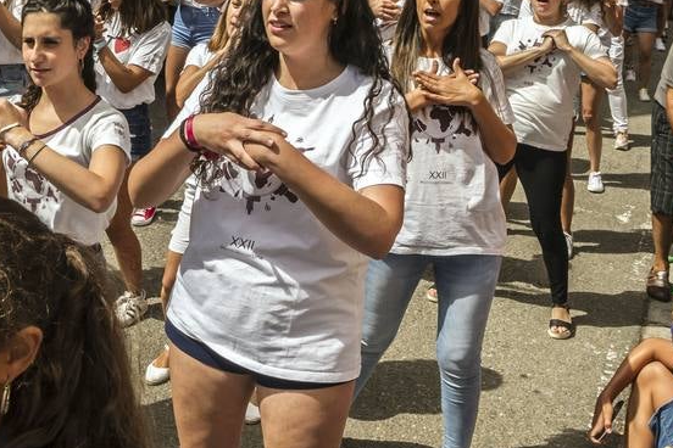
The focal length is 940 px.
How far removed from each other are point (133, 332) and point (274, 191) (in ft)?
7.58

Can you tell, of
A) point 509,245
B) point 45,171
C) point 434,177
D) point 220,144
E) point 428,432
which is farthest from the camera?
point 509,245

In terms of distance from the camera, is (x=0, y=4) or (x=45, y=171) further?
(x=0, y=4)

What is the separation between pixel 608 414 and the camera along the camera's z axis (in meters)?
3.66

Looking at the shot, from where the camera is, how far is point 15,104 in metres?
2.81

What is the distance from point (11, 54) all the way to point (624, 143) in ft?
18.6

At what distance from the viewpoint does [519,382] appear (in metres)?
4.50

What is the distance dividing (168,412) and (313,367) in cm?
176

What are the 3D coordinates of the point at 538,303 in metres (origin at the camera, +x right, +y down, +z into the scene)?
(1.07, 0.41, 5.36)

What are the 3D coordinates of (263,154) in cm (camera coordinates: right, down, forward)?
(-16, -15, 203)

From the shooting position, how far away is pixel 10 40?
15.0ft

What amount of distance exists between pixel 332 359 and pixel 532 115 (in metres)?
2.76

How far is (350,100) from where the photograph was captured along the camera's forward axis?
238 centimetres

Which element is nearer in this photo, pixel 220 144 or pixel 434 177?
pixel 220 144

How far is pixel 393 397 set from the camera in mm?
4236

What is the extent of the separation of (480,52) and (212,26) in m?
3.40

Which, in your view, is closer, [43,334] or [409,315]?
[43,334]

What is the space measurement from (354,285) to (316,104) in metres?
0.47

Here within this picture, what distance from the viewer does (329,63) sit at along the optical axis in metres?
2.44

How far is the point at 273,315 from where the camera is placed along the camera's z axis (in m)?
2.30

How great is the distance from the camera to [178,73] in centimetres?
615

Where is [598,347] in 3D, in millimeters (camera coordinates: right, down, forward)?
(1261, 587, 4948)

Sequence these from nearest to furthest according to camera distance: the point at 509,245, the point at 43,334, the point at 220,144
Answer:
1. the point at 43,334
2. the point at 220,144
3. the point at 509,245
